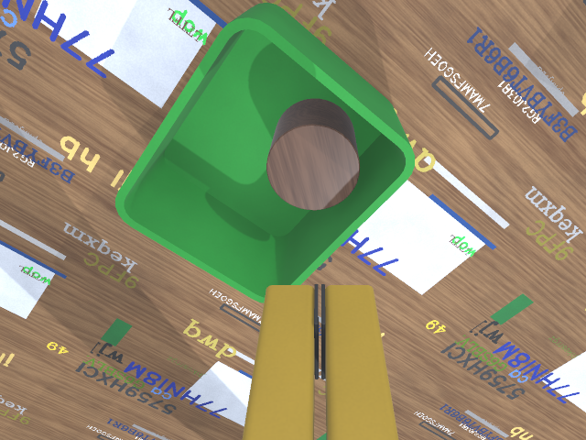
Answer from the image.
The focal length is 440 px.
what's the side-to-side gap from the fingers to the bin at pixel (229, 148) 1.8 inches left
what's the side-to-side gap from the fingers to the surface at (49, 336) 7.3 inches left
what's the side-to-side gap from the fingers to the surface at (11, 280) 7.7 inches left
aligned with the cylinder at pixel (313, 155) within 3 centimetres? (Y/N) Y
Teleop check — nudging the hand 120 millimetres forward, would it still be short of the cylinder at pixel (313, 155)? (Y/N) N
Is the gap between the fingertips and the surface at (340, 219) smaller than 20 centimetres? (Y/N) Y
